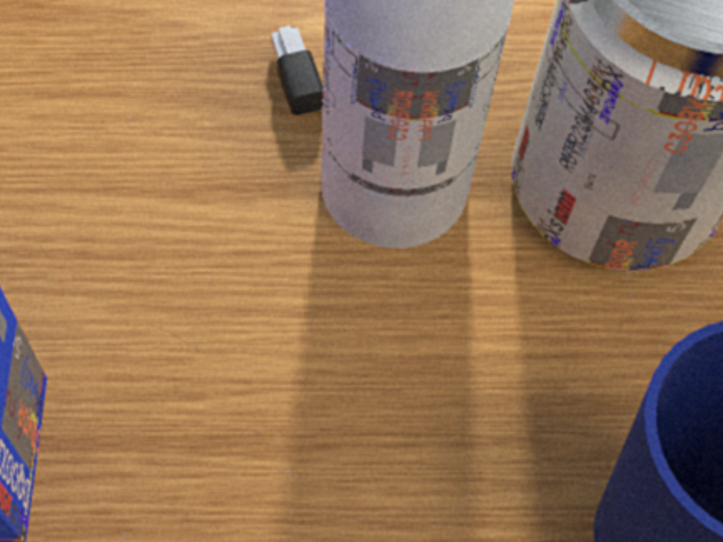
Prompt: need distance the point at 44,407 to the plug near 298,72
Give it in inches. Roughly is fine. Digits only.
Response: 7

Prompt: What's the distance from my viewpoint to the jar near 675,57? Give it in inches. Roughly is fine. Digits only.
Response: 14

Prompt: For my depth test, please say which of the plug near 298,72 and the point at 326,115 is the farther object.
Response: plug near 298,72

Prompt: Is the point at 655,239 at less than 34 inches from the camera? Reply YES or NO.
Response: YES

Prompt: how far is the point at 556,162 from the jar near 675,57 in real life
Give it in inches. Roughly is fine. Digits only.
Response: 3

